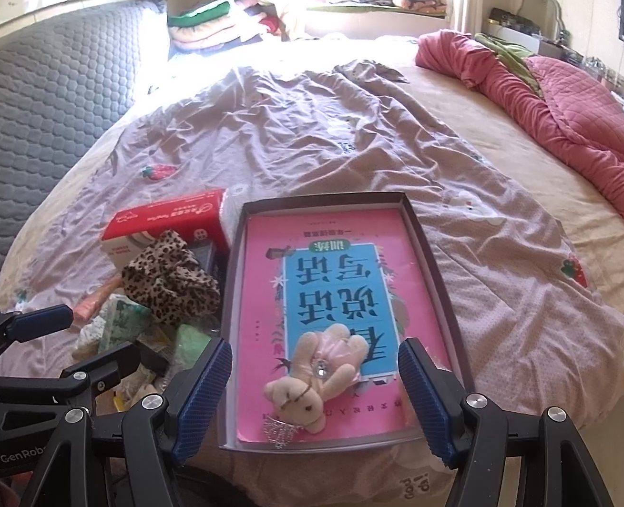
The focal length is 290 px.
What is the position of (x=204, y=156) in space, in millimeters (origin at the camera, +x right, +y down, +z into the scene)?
(-222, -202, 557)

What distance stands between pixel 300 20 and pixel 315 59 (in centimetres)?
152.3

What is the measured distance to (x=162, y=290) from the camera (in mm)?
247

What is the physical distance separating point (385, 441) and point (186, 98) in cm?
87.6

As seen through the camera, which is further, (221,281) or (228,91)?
(228,91)

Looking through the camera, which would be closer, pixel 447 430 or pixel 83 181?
pixel 447 430

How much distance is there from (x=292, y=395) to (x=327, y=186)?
12.17 inches

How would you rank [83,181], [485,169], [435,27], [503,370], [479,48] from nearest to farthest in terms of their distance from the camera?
[503,370]
[485,169]
[83,181]
[479,48]
[435,27]

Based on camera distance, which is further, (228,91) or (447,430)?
(228,91)

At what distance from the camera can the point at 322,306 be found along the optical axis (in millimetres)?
312

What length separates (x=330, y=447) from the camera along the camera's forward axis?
20.8 centimetres

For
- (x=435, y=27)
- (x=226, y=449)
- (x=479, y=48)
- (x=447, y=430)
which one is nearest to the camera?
(x=447, y=430)

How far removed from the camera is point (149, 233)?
312 mm

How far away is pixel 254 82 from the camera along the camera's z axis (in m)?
0.714

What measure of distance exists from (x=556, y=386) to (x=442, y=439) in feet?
0.959

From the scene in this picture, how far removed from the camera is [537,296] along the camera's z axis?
0.281 m

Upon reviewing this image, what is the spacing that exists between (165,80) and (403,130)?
1.205 meters

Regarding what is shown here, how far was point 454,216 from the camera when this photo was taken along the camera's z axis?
1.230ft

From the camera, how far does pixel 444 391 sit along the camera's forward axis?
77 mm

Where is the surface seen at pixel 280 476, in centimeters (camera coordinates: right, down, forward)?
(-3.0, 20.3, 21.3)

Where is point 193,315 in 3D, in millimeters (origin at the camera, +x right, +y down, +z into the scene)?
(-113, 58, 261)

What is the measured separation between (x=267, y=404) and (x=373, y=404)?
0.098m

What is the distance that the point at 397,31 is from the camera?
7.131 ft
